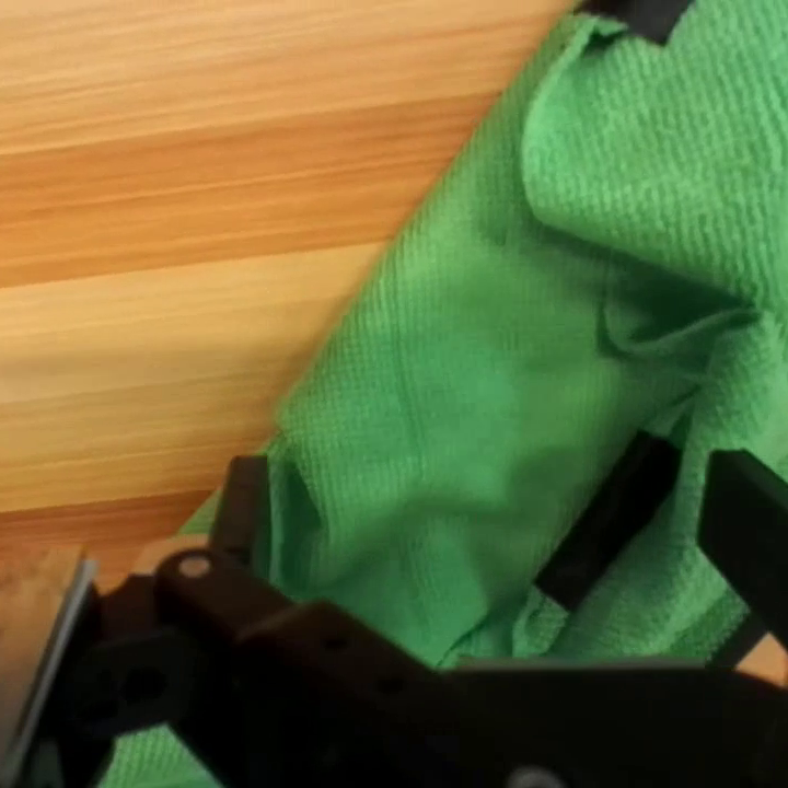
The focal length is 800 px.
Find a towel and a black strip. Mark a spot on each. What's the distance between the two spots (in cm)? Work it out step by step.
Towel: at (634, 280), depth: about 18.7 cm
Black strip: at (639, 483), depth: about 19.7 cm
Offset across the image: about 4.9 cm
Depth offset = 19.7 - 18.7 = 1.0 cm
Distance = sqrt(offset across the image^2 + depth offset^2) = sqrt(4.9^2 + 1.0^2) = 5.0 cm
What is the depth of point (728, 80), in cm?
16.5
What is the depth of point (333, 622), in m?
0.095
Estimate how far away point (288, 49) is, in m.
0.181
